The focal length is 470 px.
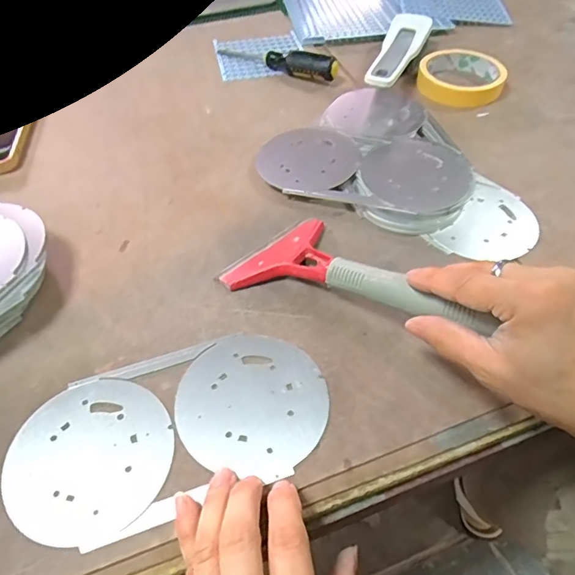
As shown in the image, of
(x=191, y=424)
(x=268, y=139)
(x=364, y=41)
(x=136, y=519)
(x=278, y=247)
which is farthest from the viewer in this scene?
(x=364, y=41)

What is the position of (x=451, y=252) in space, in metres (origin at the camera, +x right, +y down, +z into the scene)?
(0.133, -0.028, 0.379)

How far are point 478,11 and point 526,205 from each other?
1.351 feet

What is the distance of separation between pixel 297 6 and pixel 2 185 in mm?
480

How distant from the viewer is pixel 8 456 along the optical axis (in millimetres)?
275

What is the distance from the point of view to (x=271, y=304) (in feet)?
1.14

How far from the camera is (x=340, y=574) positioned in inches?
9.93

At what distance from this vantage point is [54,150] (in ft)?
1.56

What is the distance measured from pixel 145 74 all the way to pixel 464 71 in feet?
1.27

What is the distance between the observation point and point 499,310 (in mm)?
242

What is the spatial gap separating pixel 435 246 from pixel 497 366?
15.6 centimetres

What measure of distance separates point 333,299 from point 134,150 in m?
0.28

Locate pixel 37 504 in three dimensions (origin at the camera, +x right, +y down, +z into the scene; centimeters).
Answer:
(-13.8, 11.9, 25.8)

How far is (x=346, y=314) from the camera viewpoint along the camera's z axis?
0.34 metres

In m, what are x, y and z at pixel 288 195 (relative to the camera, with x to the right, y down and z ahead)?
(0.001, -0.083, 0.422)

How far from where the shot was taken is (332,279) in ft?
1.09

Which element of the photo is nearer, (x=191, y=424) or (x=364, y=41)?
(x=191, y=424)

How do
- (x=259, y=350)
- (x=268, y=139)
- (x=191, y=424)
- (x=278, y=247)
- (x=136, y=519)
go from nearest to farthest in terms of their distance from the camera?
(x=136, y=519), (x=191, y=424), (x=259, y=350), (x=278, y=247), (x=268, y=139)

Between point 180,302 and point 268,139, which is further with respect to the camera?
point 268,139

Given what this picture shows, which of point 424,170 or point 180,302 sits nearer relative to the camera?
point 180,302

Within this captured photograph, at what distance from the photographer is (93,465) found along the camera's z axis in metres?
0.27

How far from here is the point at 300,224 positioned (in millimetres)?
401

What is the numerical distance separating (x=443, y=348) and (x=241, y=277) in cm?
15.6
